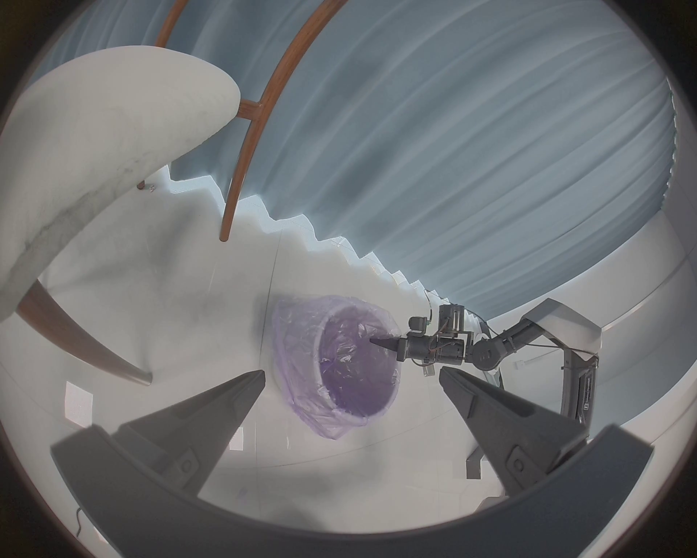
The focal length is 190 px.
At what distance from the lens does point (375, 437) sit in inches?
20.50

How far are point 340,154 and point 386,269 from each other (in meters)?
0.67

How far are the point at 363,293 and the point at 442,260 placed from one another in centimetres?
47.5

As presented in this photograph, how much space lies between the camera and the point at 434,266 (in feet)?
3.21

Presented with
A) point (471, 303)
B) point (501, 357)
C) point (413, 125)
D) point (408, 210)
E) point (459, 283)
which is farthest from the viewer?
point (471, 303)

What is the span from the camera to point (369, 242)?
0.81m

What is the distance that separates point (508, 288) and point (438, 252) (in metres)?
0.87

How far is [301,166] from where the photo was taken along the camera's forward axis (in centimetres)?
47.6

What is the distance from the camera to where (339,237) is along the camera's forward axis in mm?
867

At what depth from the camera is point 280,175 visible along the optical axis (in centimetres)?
53.8

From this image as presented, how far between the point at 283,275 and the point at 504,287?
1.51m

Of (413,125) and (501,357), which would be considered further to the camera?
(413,125)

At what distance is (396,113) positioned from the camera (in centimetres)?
42.0

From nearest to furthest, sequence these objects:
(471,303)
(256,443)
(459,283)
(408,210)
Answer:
(256,443) < (408,210) < (459,283) < (471,303)

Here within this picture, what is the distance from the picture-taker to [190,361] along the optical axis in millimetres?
326

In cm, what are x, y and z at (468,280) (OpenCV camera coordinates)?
(79.7, 0.6, 111.8)

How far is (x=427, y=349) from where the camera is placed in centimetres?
35.4

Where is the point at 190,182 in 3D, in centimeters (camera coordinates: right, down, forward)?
(-52.5, -32.4, 46.8)

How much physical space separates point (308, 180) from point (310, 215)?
0.657 ft

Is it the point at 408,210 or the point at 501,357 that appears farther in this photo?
the point at 408,210

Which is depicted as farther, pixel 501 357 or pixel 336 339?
pixel 336 339

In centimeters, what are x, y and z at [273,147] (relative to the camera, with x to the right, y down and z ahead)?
(-22.3, -39.2, 46.6)

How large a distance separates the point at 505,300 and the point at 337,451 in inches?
68.28
